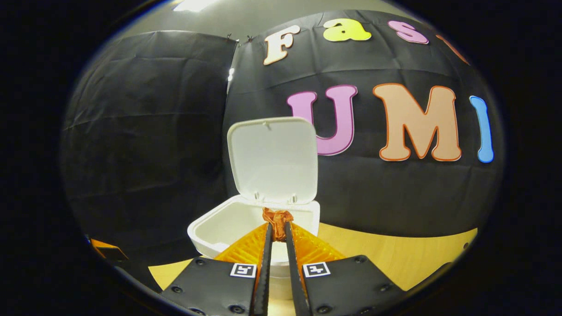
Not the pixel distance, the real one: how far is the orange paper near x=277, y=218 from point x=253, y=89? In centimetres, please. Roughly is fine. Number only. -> 81
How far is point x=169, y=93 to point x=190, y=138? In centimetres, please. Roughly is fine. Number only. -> 35
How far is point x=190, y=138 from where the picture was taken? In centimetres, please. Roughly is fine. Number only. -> 78
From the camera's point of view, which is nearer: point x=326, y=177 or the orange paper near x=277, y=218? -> orange paper near x=277, y=218
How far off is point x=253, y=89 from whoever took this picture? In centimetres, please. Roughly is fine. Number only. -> 77
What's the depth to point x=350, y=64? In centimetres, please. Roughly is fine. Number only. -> 46
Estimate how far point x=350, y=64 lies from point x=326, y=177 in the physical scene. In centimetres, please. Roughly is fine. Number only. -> 55
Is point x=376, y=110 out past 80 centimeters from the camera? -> no
